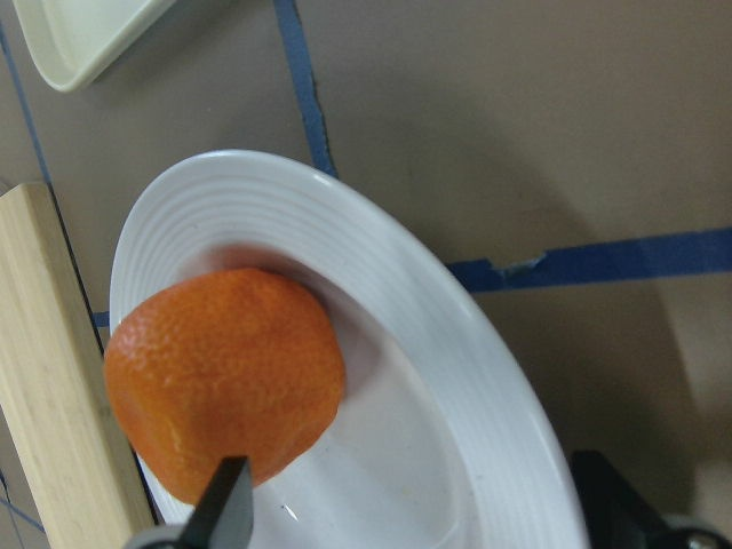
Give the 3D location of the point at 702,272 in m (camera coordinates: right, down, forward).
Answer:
(0.073, 0.000, 0.117)

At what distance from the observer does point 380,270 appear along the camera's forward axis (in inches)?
5.13

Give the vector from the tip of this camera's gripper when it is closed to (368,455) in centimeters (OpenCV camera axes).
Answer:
(-1.2, 0.8, 3.6)

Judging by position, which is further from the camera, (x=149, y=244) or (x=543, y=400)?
(x=149, y=244)

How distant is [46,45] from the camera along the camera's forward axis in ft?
0.88

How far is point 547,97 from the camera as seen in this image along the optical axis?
0.421 feet

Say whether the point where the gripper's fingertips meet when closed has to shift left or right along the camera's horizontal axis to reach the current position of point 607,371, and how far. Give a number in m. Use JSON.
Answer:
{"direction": "right", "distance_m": 0.050}

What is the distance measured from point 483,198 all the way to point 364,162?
0.04m

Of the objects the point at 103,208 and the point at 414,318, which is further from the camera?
the point at 103,208

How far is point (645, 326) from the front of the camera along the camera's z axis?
0.13 metres

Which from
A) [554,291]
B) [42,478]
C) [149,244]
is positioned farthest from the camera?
[42,478]

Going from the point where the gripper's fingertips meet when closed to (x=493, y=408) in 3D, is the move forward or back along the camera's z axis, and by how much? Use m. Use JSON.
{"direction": "back", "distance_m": 0.040}

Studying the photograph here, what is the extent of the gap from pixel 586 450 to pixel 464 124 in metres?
0.10

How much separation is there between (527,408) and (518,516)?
1.23 inches

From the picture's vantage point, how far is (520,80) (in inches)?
5.17

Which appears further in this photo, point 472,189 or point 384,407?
point 384,407

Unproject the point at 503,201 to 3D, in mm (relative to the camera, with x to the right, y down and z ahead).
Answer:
(35, -19, 142)

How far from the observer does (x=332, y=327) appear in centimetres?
18.0

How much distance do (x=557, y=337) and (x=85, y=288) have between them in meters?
0.30

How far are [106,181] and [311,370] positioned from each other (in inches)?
7.43

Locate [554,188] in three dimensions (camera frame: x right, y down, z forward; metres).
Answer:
(0.045, -0.021, 0.133)

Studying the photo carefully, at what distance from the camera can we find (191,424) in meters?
0.14

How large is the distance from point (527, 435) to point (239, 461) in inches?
2.97

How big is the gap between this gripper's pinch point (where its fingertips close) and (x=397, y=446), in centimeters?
2.5

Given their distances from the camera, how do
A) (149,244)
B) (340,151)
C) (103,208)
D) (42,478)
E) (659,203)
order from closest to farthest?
(659,203), (340,151), (149,244), (103,208), (42,478)

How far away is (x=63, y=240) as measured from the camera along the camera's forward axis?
33.4 cm

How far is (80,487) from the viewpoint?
40.5 cm
